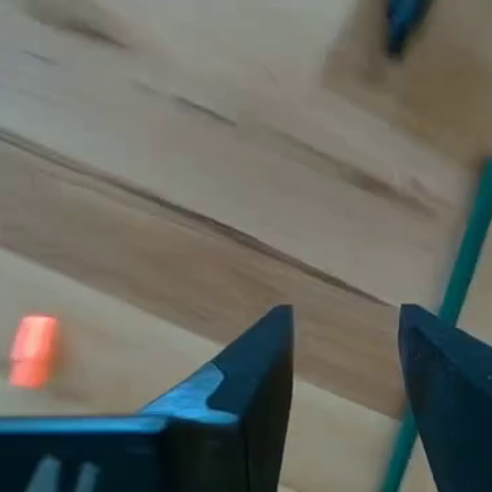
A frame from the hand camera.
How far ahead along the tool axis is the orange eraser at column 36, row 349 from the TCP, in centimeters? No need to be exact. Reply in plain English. To be level with the orange eraser at column 36, row 349, the gripper must still advance 4 cm.
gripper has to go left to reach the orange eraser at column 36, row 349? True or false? true
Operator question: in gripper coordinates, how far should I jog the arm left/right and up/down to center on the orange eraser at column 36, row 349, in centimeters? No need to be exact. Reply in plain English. The alignment correction needed for the orange eraser at column 36, row 349 in the end effector's frame is 11 cm left and 4 cm down.
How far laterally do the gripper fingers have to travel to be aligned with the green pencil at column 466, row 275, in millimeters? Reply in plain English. Laterally, the green pencil at column 466, row 275 lies away from the gripper tips by 47 mm right.
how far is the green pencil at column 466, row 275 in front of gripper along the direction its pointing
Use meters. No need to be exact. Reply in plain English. For the fingertips to be even with the green pencil at column 466, row 275, the arm must advance 0.05 m.
